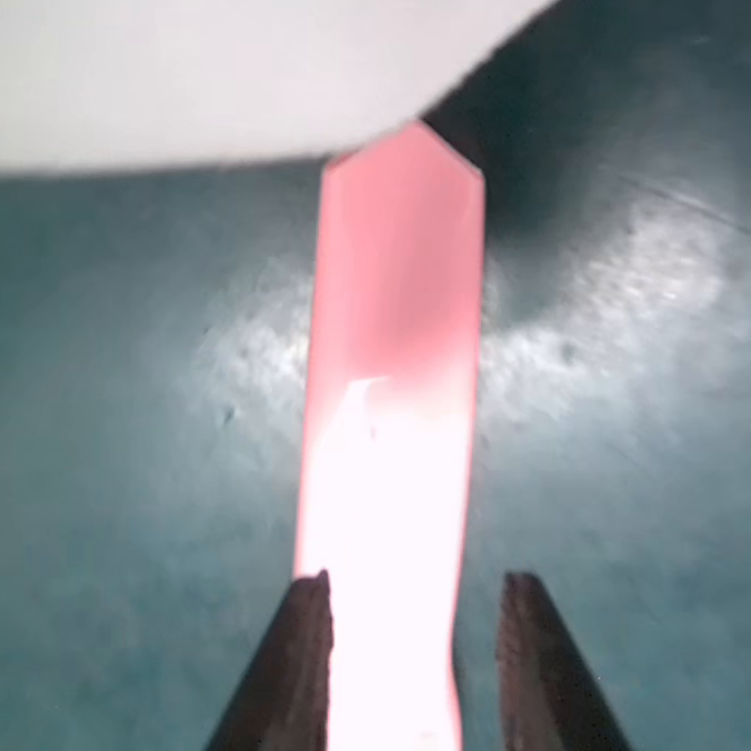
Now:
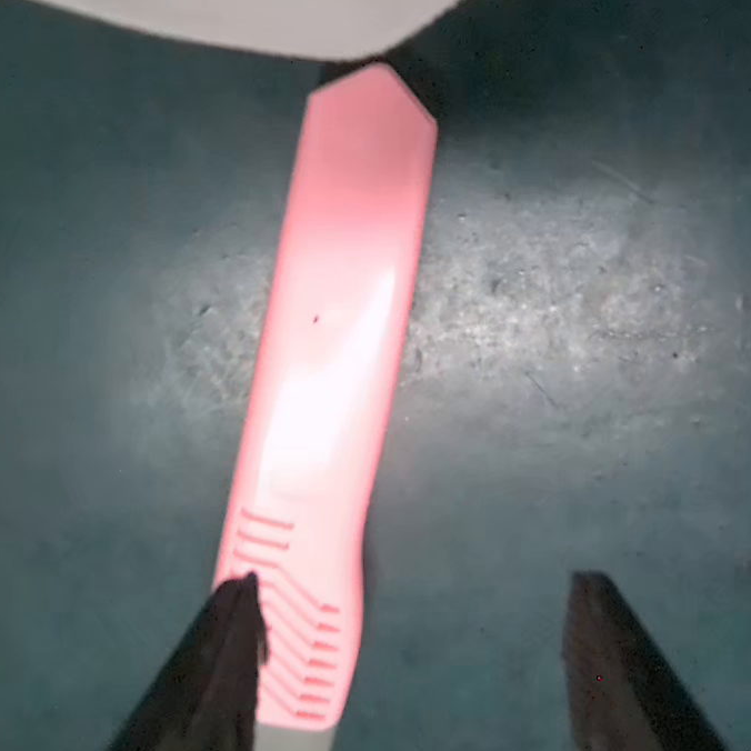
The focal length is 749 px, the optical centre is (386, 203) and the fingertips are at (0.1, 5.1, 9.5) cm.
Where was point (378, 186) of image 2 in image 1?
[419, 258]
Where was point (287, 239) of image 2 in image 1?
[315, 330]
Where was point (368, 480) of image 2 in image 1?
[449, 589]
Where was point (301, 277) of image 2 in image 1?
[337, 373]
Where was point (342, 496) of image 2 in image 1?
[415, 612]
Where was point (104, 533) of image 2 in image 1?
[152, 664]
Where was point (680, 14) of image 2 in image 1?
out of view
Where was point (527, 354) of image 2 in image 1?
[614, 426]
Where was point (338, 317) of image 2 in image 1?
[386, 414]
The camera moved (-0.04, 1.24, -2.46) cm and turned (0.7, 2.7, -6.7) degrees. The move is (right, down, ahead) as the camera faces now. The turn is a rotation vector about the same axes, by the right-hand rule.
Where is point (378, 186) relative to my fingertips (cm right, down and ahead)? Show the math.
Same point in image 1: (419, 258)
Lens distortion: small
Corrected for the turn = (419, 258) rotated by (-0.7, -2.7, 6.7) degrees = (377, 269)
Parallax in y = 269 - 186 = 83 px
Pixels from centre = 269 - 203 = 66 px
Depth = (focal length * move down - pixels from centre * move ahead) / parallax = (749 * 1.24 - 66 * (-2.46)) / 83 = (928.76 - (-162.36)) / 83 = 1091.12 / 83 = 13.1 cm
Right of the camera = (x - centre x) * depth / focal length = (378 - 386) * 13.1 / 749 = -0.1 cm
Down from the camera = (y - centre y) * depth / focal length = (186 - 203) * 13.1 / 749 = -0.3 cm
From the fingertips = (right, down, depth) - fingertips = (-0.1, -0.3, 13.1) - (0.1, 5.1, 9.5) = (-0.2, -5.4, 3.6) cm
Is that point where the fingertips would close? no
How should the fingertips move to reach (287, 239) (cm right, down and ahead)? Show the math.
Same point in image 1: (315, 330)
Lens distortion: small
Corrected for the turn = (315, 330) rotated by (-0.7, -2.7, 6.7) degrees = (264, 329)
Parallax in y = 329 - 239 = 90 px
Pixels from centre = 329 - 203 = 126 px
Depth = (focal length * move down - pixels from centre * move ahead) / parallax = (749 * 1.24 - 126 * (-2.46)) / 90 = (928.76 - (-309.96)) / 90 = 1238.72 / 90 = 13.8 cm
Right of the camera = (x - centre x) * depth / focal length = (287 - 386) * 13.8 / 749 = -1.8 cm
Down from the camera = (y - centre y) * depth / focal length = (239 - 203) * 13.8 / 749 = 0.7 cm
From the fingertips = (right, down, depth) - fingertips = (-1.8, 0.7, 13.8) - (0.1, 5.1, 9.5) = (-1.9, -4.4, 4.3) cm
Is that point where the fingertips would close? no
